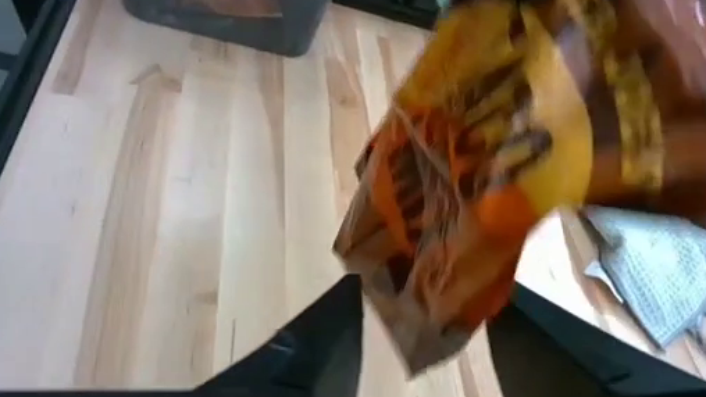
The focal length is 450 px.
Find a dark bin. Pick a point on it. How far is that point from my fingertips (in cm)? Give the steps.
Where the fingertips would meet: pixel (436, 297), depth ≈ 10.9 cm
Dark bin: pixel (259, 10), depth ≈ 43.3 cm
Forward = object depth - fingertip depth = 43.3 - 10.9 = 32.4 cm
Right of the fingertips ≈ -14.0 cm
Down from the fingertips ≈ -22.2 cm
Distance = √(forward² + right² + down²) = √(32.4² + (-14.0)² + (-22.2)²) = 41.7 cm
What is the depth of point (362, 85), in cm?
49.8
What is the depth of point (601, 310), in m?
0.44
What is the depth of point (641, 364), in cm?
6.4
